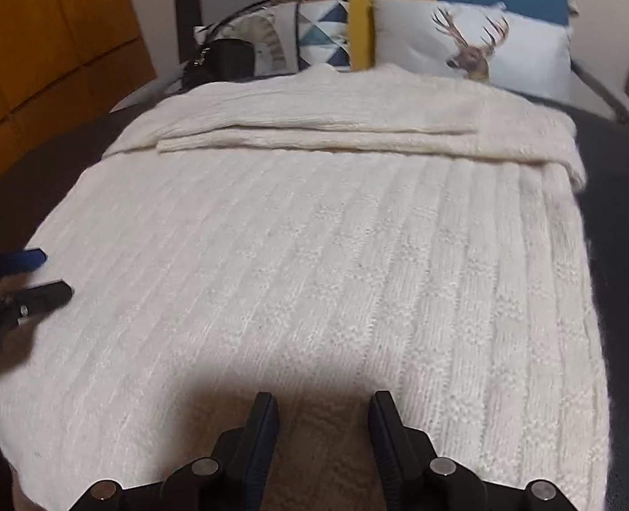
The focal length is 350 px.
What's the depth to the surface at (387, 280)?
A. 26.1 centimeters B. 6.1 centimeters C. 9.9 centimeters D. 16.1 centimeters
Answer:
D
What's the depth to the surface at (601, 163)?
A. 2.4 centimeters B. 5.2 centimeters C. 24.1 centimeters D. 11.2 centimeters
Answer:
C
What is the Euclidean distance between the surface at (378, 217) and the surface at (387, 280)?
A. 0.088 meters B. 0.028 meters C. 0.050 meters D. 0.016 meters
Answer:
C
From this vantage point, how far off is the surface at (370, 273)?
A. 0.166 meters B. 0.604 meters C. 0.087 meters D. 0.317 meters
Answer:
A
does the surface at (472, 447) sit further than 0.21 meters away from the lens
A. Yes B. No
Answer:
B
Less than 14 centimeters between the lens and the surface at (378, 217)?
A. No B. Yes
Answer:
A
